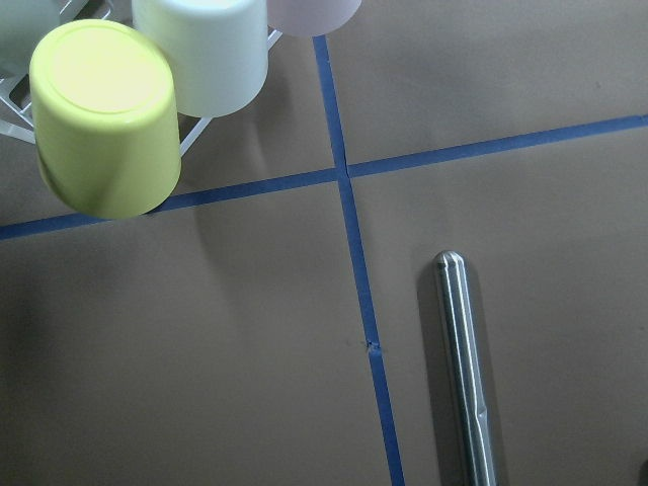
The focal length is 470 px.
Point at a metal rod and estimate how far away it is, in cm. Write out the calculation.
Pixel: (458, 316)
Edge pixels: (452, 371), (479, 366)
Apparent span = sqrt((479 - 452)^2 + (371 - 366)^2) = 27 px
Actual span: about 1.9 cm
Depth = focal length * actual span / apparent span = 470 * 1.9 / 27 = 33.1 cm
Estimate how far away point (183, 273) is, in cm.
35.0
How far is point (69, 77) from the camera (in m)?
0.193
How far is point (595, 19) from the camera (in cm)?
35.7
